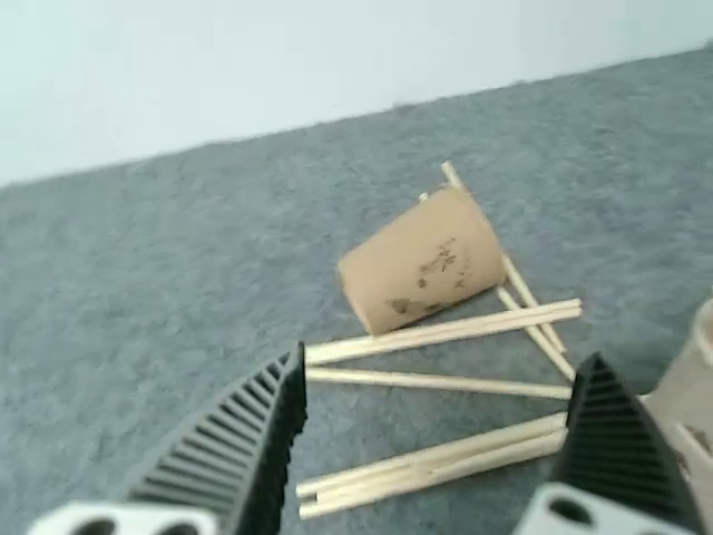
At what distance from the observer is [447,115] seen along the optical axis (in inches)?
17.69

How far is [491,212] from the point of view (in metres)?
0.364

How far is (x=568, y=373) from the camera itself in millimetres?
286

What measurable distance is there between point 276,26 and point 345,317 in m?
0.276

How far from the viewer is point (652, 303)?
311mm

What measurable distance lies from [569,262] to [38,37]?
46.7cm

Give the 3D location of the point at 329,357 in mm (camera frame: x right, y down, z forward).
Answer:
(-9, 57, 303)

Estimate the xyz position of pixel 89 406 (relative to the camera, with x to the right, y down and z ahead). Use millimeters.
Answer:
(-150, 85, 299)

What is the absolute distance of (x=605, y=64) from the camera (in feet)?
1.591

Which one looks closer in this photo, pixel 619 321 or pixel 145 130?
pixel 619 321

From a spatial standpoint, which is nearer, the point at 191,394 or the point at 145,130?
the point at 191,394

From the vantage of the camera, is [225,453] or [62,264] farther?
[62,264]

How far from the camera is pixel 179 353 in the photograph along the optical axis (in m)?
0.314

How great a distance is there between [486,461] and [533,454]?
25 millimetres

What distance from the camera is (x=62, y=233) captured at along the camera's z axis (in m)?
0.384

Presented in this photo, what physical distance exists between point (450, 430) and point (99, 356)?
0.217 m

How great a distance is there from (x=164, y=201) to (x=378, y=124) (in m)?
0.196

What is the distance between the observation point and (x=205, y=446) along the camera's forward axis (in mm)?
91

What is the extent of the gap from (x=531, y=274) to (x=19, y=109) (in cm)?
46.6

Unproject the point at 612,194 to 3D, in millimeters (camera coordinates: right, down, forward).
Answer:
(194, -49, 369)

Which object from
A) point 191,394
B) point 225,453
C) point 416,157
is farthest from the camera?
point 416,157

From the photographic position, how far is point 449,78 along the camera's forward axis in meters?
0.490

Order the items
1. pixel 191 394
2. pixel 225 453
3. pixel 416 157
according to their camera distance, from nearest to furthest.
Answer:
pixel 225 453 < pixel 191 394 < pixel 416 157
